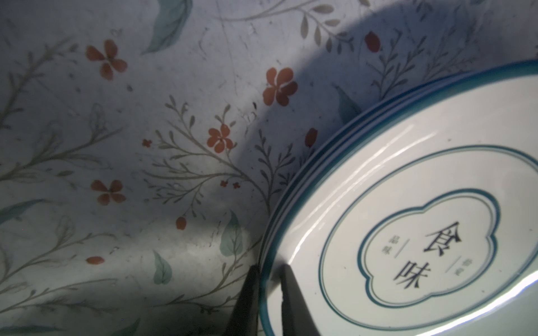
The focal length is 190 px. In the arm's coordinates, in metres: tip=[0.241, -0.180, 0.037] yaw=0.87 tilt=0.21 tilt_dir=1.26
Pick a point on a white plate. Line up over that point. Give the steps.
White plate: pixel (432, 173)
Where the gripper would land: (267, 275)
Offset right in the picture ≈ 0.087 m
Offset up in the picture ≈ 0.044 m
Picture right, in the arm's axes = (cos(yaw), sin(yaw)) = (cos(0.87), sin(0.87)) = (0.645, 0.764)
Picture up, in the arm's axes = (-sin(yaw), cos(yaw)) = (-0.764, 0.645)
Move = offset right × picture right + offset up × picture up = 0.087 × (0.645, 0.764) + 0.044 × (-0.764, 0.645) = (0.022, 0.095) m
Target = tip + move = (0.241, -0.180) + (0.022, 0.095) = (0.263, -0.085) m
Length of the move = √(0.022² + 0.095²) = 0.098 m
Lined up already (within 0.02 m)? 0.098 ≥ 0.02, so no
